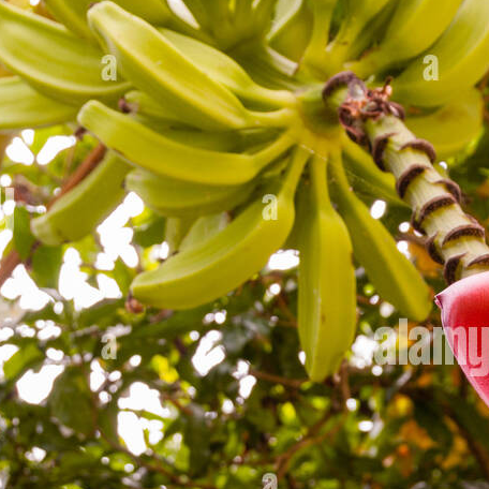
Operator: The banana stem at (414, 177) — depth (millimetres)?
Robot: 630 mm.
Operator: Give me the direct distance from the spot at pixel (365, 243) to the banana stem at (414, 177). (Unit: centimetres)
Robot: 30.4 cm.
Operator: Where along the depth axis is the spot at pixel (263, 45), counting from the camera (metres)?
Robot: 0.902 m.
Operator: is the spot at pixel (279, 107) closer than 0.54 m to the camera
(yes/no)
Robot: No.
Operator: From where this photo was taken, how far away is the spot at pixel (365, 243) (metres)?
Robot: 0.932 m.
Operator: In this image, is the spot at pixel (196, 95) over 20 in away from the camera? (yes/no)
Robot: Yes.
